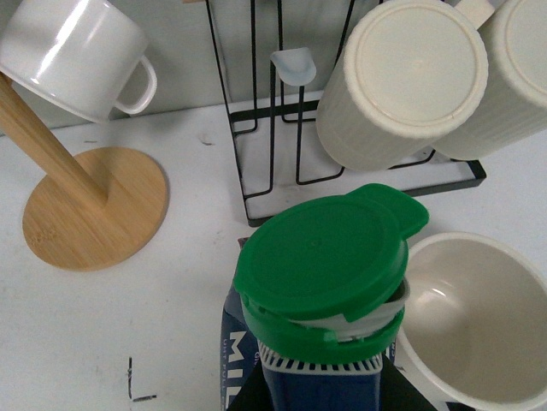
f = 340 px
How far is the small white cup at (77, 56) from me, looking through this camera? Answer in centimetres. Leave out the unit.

19.1

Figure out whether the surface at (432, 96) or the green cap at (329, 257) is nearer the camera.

green cap at (329, 257)

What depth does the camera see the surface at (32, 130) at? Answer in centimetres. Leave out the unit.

21.0

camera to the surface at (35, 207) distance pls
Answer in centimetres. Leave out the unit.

29.6

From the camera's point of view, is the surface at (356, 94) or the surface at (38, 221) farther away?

surface at (38, 221)

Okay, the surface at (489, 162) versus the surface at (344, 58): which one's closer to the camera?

surface at (344, 58)

